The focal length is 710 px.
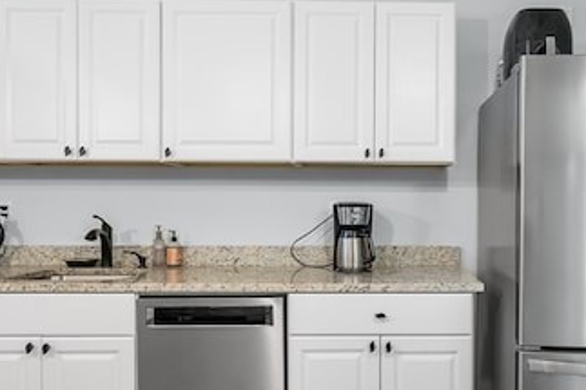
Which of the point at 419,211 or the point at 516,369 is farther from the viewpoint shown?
the point at 419,211

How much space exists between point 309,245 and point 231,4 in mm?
1177

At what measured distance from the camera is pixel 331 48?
3.14m

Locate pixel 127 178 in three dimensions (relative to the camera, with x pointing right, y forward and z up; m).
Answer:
(-0.80, 3.61, 0.08)

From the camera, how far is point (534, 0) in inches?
137

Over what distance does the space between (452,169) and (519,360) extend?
1.25 metres

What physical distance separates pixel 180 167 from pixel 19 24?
0.92 m

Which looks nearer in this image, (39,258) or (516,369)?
(516,369)

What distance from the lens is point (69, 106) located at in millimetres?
3247

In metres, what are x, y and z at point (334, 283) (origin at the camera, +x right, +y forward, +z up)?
(0.17, 2.82, -0.35)

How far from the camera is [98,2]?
3229 mm

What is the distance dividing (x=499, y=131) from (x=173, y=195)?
1.63m

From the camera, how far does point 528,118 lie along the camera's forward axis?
95.0 inches

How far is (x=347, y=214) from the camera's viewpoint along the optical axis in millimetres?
3289

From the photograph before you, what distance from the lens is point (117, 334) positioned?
2.86m

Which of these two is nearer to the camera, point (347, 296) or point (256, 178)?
point (347, 296)

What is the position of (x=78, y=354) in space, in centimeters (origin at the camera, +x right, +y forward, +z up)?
(-83, 287, -63)

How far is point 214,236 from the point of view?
11.7 ft

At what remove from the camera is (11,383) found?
2884 millimetres

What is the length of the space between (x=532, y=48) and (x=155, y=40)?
161 centimetres

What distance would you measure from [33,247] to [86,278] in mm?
786
